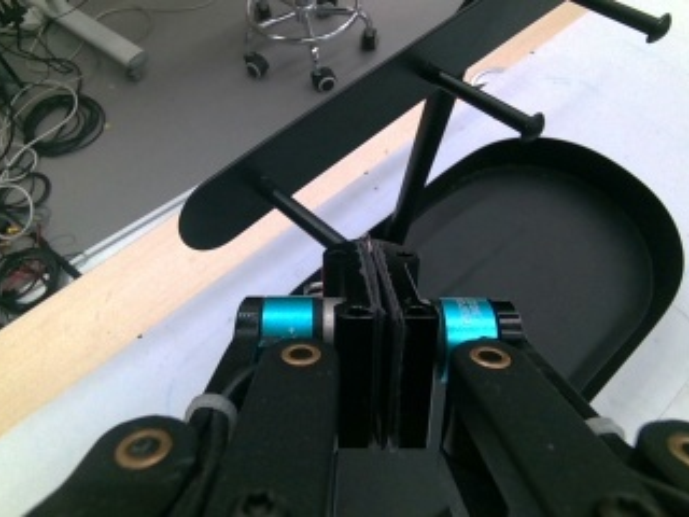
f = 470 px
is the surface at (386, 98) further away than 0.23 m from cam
no
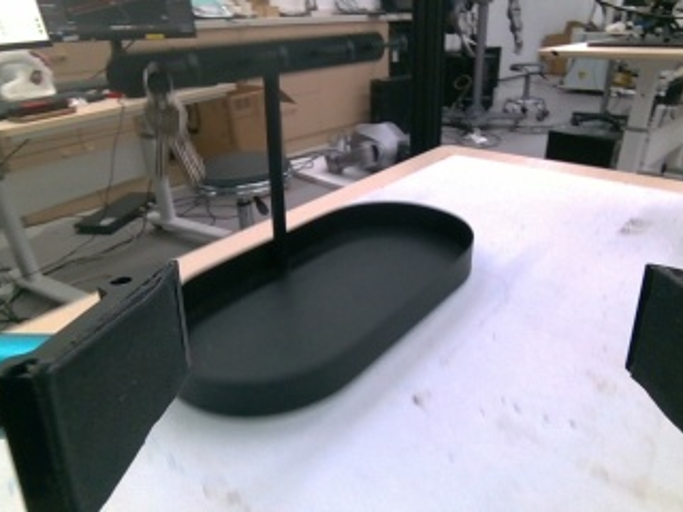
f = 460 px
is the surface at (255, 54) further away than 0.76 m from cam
no
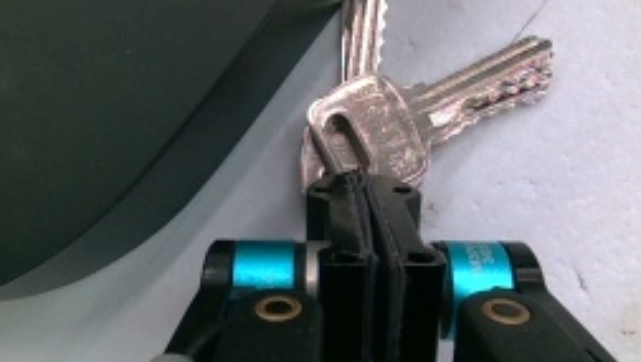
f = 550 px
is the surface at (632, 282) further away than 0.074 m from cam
yes
